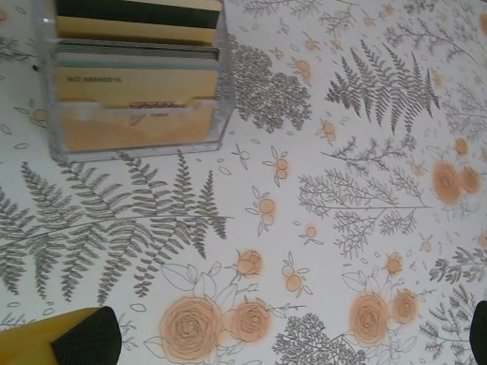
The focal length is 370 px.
> Wrist camera view: which way, up or down, to aim the gripper at the tan credit cards seen at <135, 83>?
The gripper should go up.
> Relative to the gripper, how far over to the left or right is the tan credit cards seen at <135, 83>?
Probably 8.6 centimeters to the left.
> How far forward until the jaws are level with the tan credit cards seen at <135, 83>?
Around 13.5 centimeters to go.
